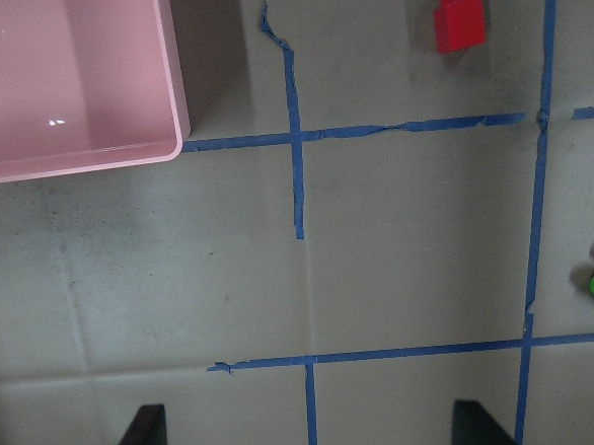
In the eye-in-hand camera, how far vertically is the red block at (459,19) from the gripper's approach line?
1. up by 9 inches
2. down by 9 inches
1
how far do the fingers have to go forward to get to the red block at (459,19)
1. 15 inches
2. 29 inches
3. 21 inches
4. 10 inches
4
Relative to the hand, does the red block at (459,19) fall on the left or right?
1. right
2. left
1
